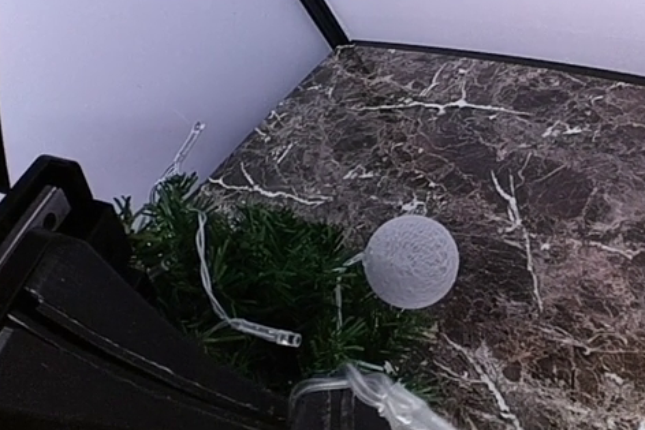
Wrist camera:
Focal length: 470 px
The white textured ball appears at a camera distance of 234 millimetres.
The white textured ball measures 49 millimetres across.
